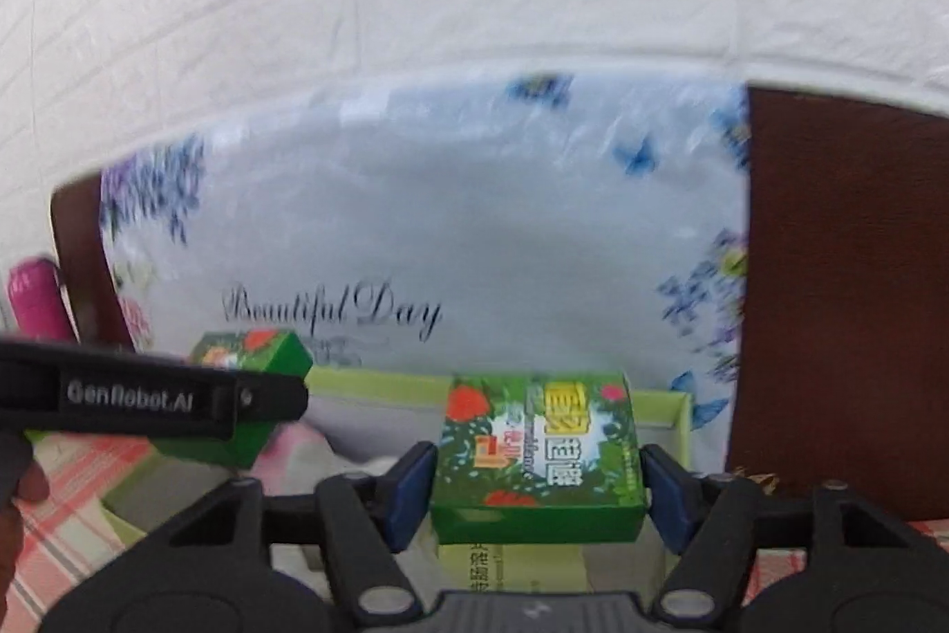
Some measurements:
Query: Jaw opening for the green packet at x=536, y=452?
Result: Roughly 0.051 meters
